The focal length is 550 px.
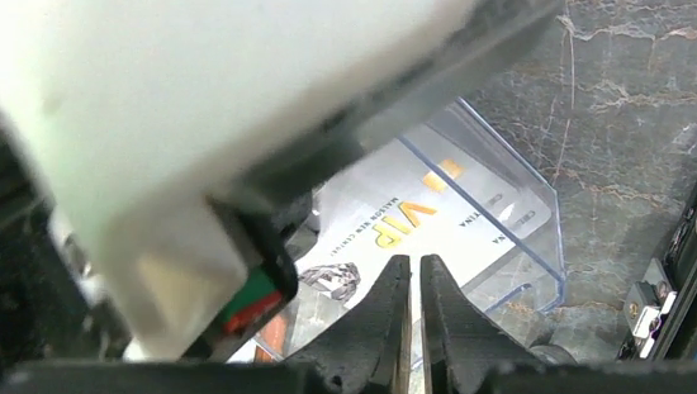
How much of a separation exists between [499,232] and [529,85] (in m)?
0.055

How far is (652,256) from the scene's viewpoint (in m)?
0.195

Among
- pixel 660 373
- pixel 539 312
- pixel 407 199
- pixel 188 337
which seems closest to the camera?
pixel 660 373

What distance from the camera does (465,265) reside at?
210 millimetres

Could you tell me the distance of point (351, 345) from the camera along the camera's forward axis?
86 millimetres

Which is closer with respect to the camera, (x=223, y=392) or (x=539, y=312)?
(x=223, y=392)

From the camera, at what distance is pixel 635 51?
16.8 centimetres

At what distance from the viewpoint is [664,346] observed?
0.167 metres

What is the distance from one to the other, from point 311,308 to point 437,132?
0.335 ft

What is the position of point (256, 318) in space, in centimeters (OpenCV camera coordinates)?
(-1.2, 1.6, 7.5)

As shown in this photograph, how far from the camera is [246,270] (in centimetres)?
7.2

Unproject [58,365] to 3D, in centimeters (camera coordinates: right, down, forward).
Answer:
(-1.8, 1.1, 3.7)

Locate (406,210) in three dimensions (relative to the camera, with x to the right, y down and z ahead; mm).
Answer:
(21, 5, 194)

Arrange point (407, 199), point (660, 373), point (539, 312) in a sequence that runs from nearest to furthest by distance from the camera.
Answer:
point (660, 373) < point (407, 199) < point (539, 312)

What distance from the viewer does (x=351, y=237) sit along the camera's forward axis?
0.662 feet

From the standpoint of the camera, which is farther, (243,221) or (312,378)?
(243,221)

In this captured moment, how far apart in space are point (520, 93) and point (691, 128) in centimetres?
5.9

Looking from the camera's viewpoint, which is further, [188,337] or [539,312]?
[539,312]

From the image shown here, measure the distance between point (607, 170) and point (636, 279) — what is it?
4.8cm

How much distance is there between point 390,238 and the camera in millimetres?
201

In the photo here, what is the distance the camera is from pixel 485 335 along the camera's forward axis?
8.7cm

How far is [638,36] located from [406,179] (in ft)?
0.293
